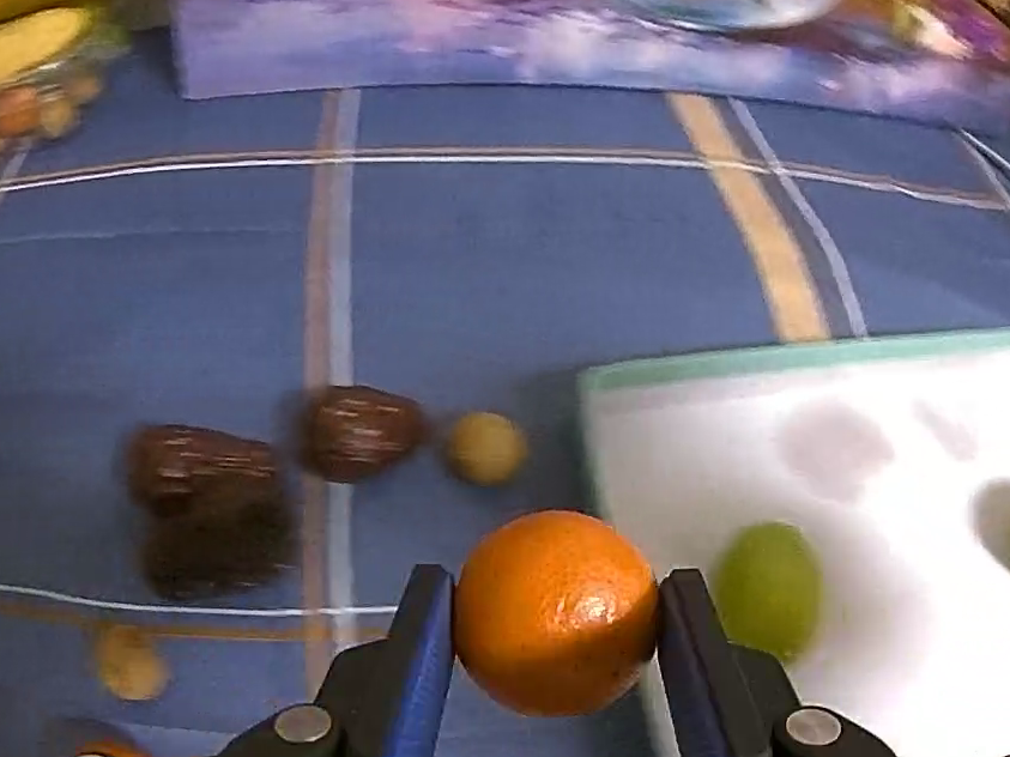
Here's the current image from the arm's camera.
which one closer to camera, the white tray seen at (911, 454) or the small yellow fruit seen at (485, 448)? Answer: Pretty sure it's the small yellow fruit.
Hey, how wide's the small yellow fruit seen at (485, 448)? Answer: About 2.8 centimetres, judging by the image.
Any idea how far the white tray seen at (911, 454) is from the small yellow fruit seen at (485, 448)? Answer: Approximately 18.8 centimetres.
